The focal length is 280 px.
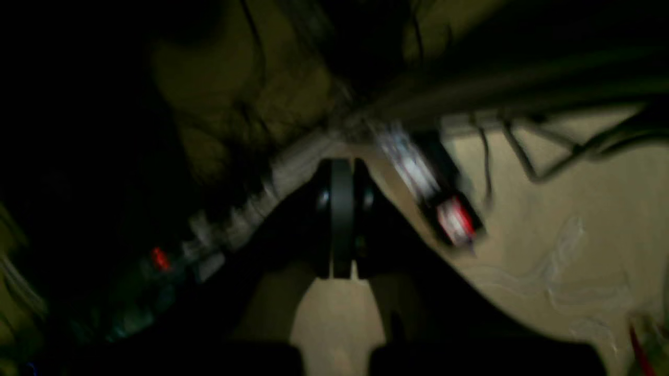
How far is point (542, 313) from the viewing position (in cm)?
52.6
